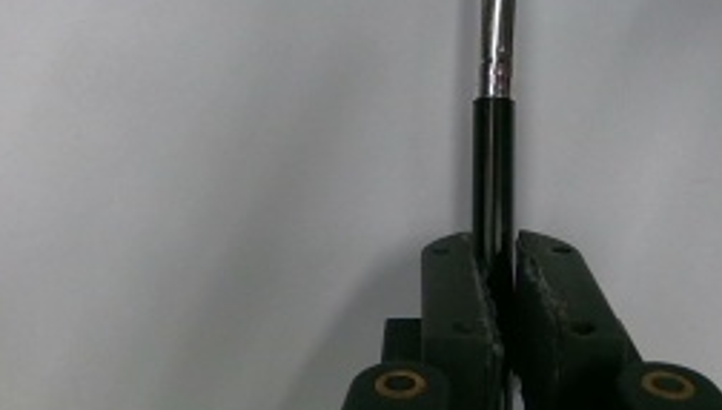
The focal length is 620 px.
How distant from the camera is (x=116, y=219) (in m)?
0.13

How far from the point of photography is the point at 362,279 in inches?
4.76

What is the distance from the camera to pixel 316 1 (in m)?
0.13

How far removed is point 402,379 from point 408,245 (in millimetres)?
56

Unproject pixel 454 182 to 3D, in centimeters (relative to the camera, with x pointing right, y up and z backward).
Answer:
(1.9, 0.4, -12.2)

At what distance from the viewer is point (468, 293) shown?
0.267ft

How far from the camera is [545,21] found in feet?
0.41

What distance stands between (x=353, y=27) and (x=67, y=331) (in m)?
0.08

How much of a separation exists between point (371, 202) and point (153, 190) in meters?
0.04

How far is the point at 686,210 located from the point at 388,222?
0.191 feet

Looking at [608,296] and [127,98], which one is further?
[127,98]

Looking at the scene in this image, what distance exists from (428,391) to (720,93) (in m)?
0.09

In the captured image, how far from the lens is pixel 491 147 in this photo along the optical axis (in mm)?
110

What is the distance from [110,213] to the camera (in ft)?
0.43

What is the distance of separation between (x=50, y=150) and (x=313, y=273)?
6.0 centimetres

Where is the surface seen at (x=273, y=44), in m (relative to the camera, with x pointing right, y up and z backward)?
(-0.017, 0.032, -0.132)

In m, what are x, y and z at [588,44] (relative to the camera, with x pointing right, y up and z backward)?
(0.046, 0.033, -0.123)

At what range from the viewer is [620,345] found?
6.6 cm

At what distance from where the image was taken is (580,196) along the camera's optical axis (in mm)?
118
